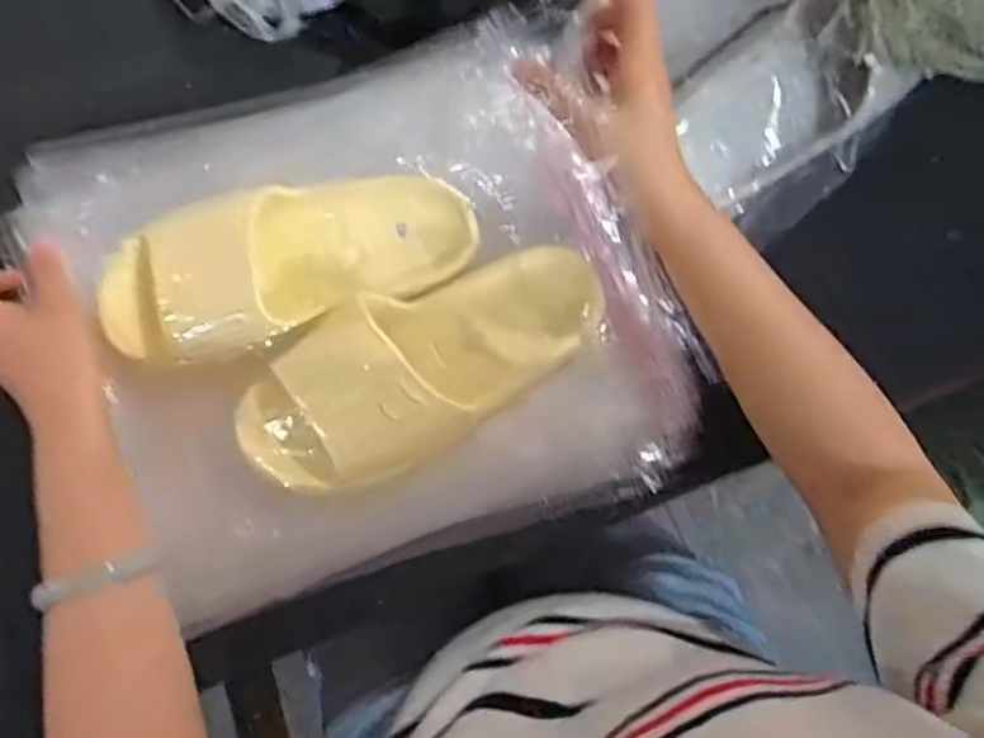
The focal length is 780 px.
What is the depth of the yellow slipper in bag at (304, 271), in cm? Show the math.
Edge pixels: (99, 325), (469, 201)
Physical span ≈ 24.9 cm
Span in pixels = √((469 - 99)² + (325 - 201)²) = 390 px
Depth = focal length · physical span / span in pixels = 780 · 24.9 / 390 = 49.8 cm
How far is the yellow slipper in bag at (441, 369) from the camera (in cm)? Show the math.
Edge pixels: (244, 452), (597, 276)
Physical span ≈ 24.3 cm
Span in pixels = √((597 - 244)² + (452 - 276)²) = 394 px
Depth = focal length · physical span / span in pixels = 780 · 24.3 / 394 = 48.1 cm
